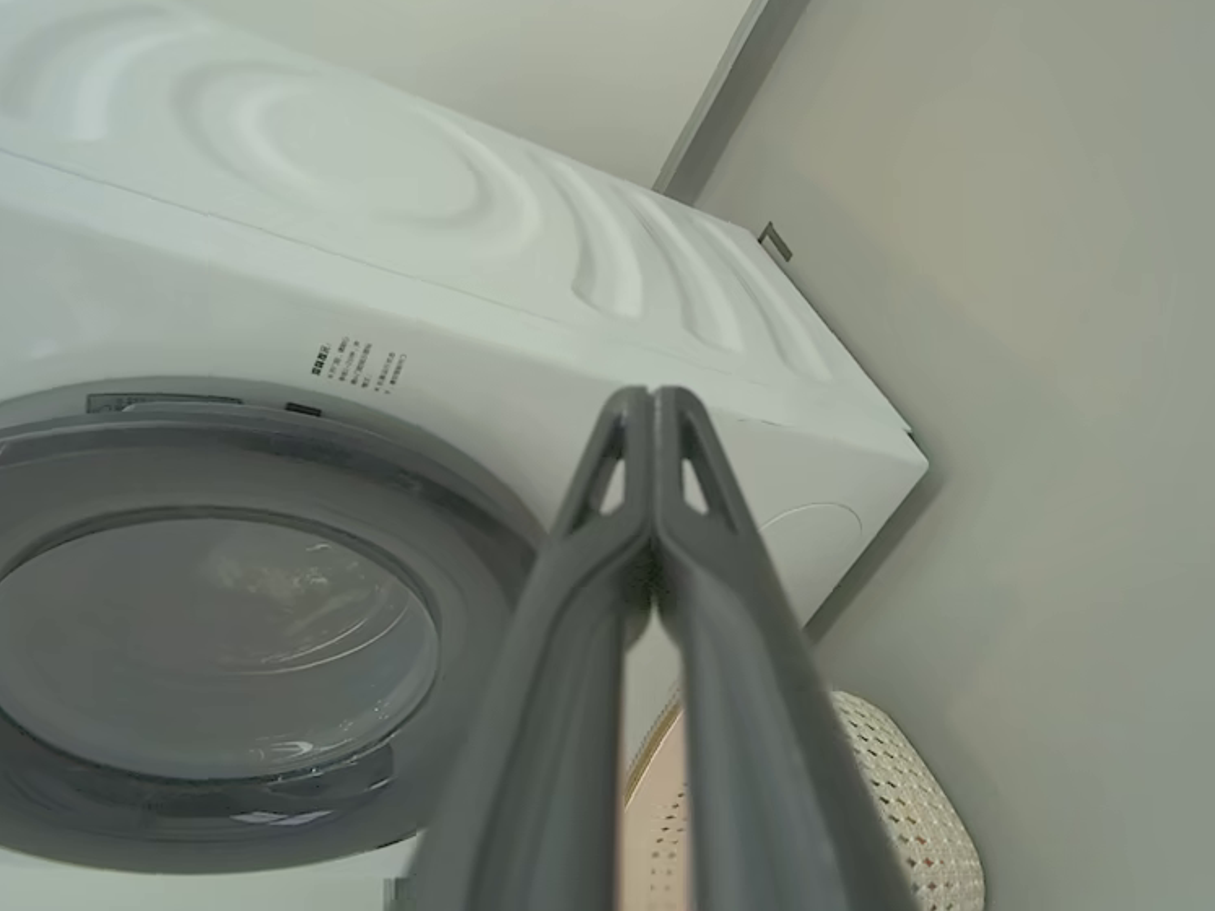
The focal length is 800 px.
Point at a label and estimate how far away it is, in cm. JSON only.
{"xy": [353, 361], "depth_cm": 45.9}
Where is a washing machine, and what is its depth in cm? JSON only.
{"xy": [114, 334], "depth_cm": 42.3}
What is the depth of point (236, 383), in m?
0.450
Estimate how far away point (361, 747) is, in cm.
63.1
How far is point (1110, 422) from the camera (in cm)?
54.4
